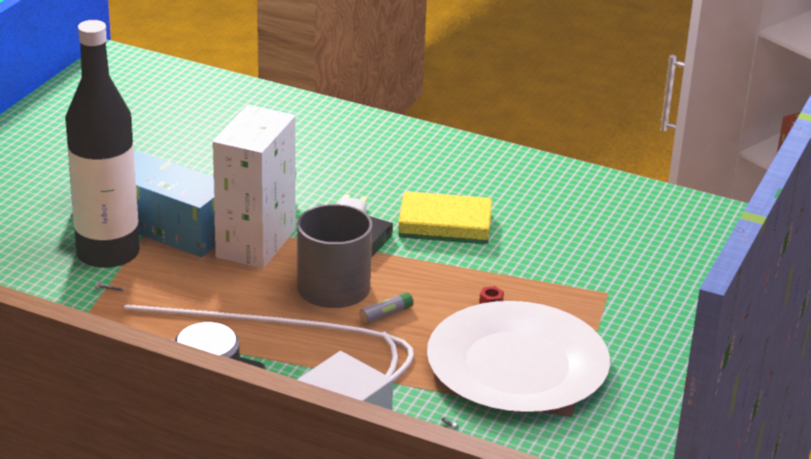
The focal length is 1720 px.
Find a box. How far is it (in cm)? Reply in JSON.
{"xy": [254, 185], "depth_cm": 200.8}
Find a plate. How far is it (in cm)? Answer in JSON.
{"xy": [518, 356], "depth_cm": 193.2}
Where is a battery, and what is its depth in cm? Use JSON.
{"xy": [386, 308], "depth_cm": 198.2}
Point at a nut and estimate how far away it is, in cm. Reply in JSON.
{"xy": [491, 295], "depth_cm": 203.0}
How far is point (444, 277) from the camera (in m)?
2.06
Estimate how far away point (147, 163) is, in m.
2.13
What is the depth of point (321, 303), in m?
2.00
